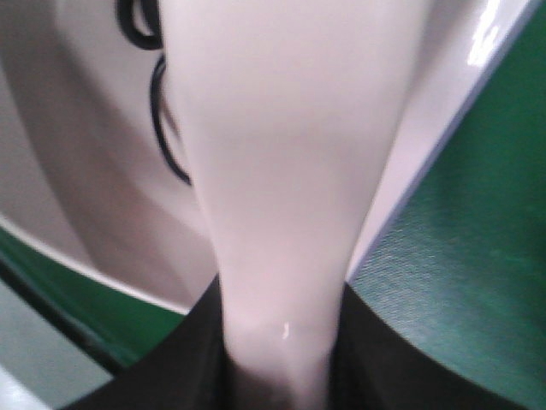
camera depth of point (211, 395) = 65 millimetres
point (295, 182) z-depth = 77 millimetres
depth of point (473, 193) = 174 millimetres
